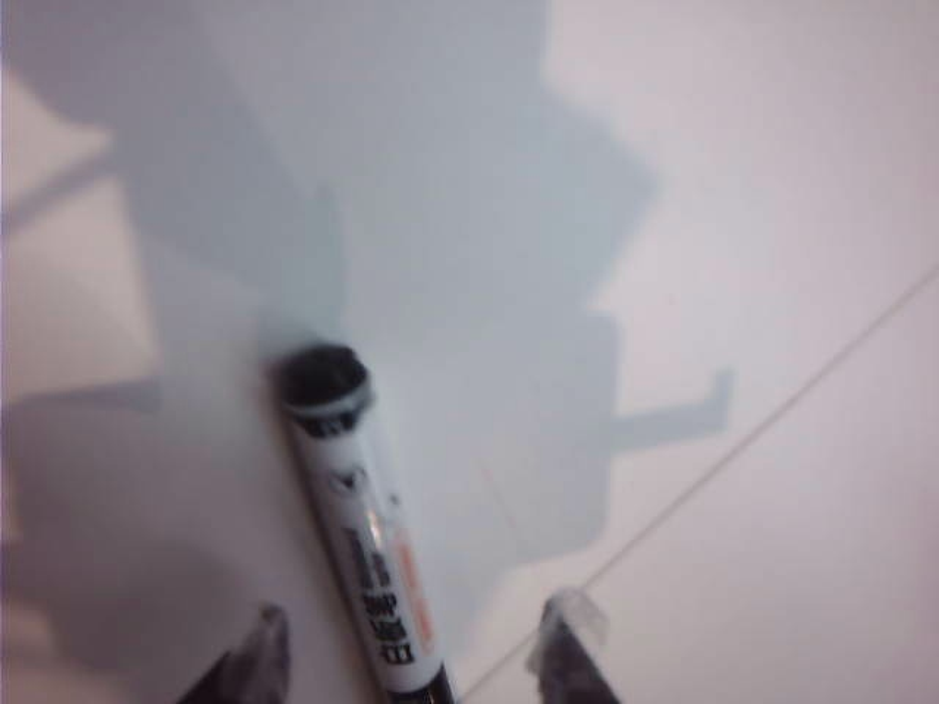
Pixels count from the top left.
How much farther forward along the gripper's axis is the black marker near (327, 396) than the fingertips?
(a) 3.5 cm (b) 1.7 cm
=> a
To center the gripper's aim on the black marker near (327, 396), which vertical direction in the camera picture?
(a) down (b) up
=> b
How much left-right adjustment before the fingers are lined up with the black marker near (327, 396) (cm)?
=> 1.9 cm left
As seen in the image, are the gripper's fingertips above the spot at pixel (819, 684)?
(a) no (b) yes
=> b
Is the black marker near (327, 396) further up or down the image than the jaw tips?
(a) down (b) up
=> b
